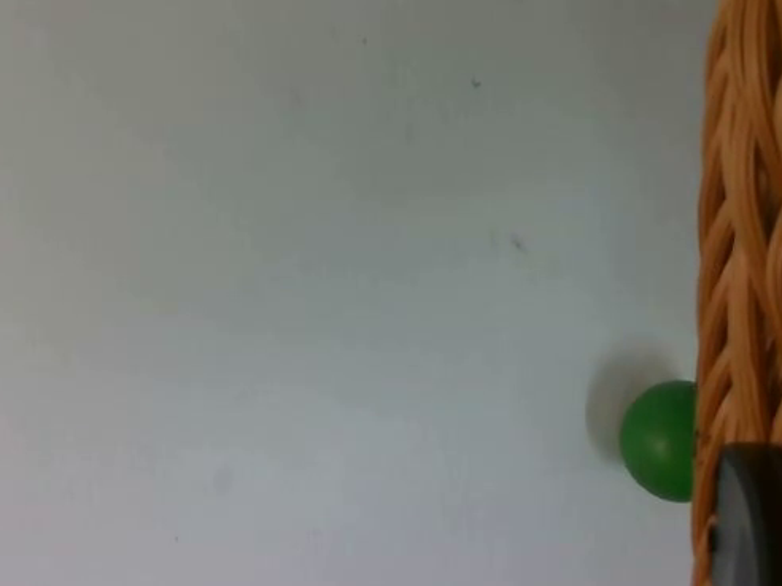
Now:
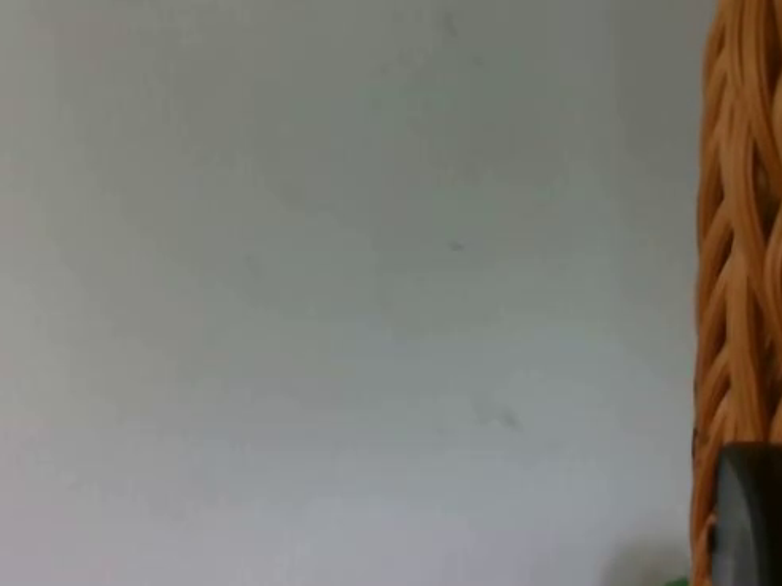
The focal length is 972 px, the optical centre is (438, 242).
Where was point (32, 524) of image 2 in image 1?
[108, 316]
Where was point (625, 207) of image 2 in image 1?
[621, 54]
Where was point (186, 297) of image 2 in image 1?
[235, 123]
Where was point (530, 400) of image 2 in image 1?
[534, 227]
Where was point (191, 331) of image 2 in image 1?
[240, 153]
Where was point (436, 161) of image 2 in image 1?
[453, 6]
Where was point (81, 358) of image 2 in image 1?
[146, 173]
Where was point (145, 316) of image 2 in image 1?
[200, 138]
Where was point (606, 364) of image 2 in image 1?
[602, 197]
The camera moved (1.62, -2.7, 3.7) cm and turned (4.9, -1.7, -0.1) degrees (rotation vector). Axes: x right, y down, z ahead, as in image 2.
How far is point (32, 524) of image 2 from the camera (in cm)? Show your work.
In image 1: (108, 316)
Lens distortion: small
Without the rotation = (108, 316) rotated by (-4.9, 1.7, 0.1) degrees = (136, 399)
Disparity in y = 399 - 524 = -125 px
Pixels from centre = 399 - 242 = 157 px
Depth = (focal length * move down - pixels from centre * move ahead) / disparity = (972 * (-2.7) - 157 * 3.7) / (-125) = (-2624.4 - 580.9) / (-125) = -3205.3 / (-125) = 25.6 cm
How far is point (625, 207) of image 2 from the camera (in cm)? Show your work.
In image 1: (621, 54)
Lens distortion: small
Without the rotation = (621, 54) rotated by (-4.9, 1.7, 0.1) degrees = (649, 139)
Disparity in y = 139 - 207 = -68 px
Pixels from centre = 139 - 242 = -103 px
Depth = (focal length * move down - pixels from centre * move ahead) / disparity = (972 * (-2.7) - (-103) * 3.7) / (-68) = (-2624.4 - (-381.1)) / (-68) = -2243.3 / (-68) = 33.0 cm
